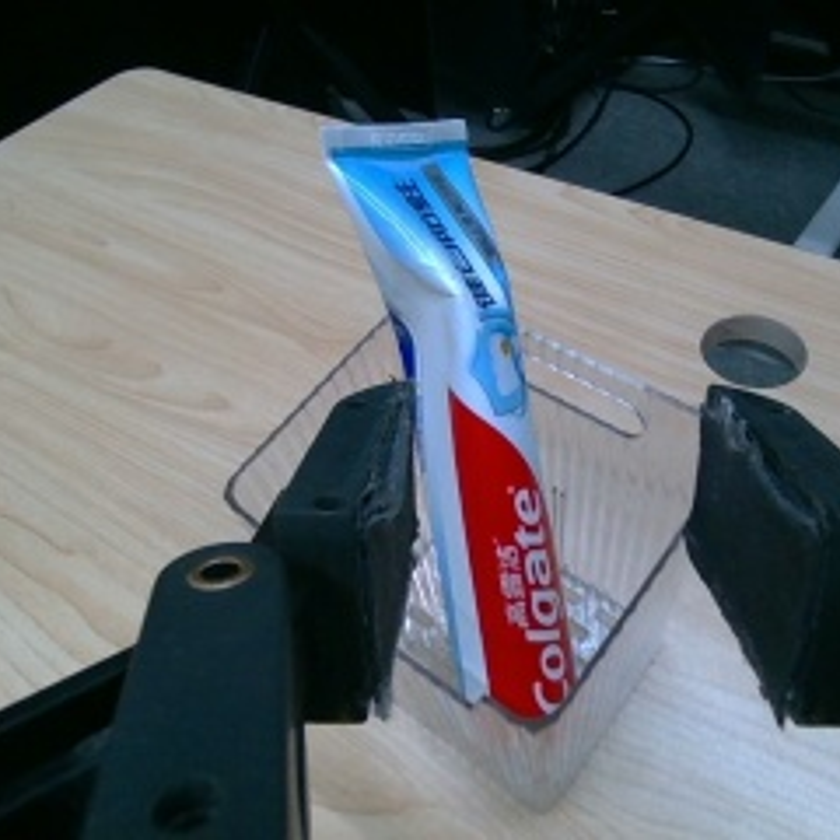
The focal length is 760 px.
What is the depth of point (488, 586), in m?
0.162
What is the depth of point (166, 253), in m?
0.451
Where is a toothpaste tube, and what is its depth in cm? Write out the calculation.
Location: (400, 166)
Endpoints: (393, 122), (542, 716)
Apparent span = sqrt((542 - 393)^2 + (716 - 122)^2) = 612 px
Physical span ≈ 15.5 cm
Depth = focal length * physical span / apparent span = 760 * 15.5 / 612 = 19.2 cm
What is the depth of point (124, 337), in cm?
40.5
